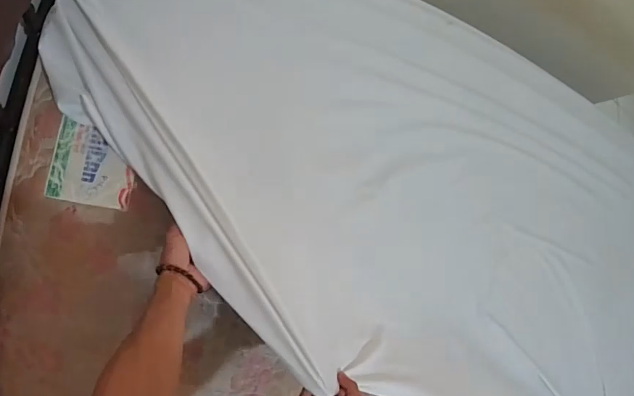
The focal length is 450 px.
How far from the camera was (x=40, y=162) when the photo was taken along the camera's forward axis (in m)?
0.632

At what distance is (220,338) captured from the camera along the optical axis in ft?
2.343

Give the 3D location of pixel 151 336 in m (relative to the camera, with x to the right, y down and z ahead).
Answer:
(-0.173, 0.146, 0.434)

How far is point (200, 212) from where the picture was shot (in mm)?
586

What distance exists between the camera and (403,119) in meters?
0.824

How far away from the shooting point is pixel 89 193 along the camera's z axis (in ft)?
2.146

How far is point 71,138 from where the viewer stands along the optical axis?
25.73 inches

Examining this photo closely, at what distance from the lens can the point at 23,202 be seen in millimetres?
612

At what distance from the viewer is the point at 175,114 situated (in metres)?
0.636

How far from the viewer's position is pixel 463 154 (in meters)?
0.885

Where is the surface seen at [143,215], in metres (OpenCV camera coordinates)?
(-0.281, 0.025, 0.693)
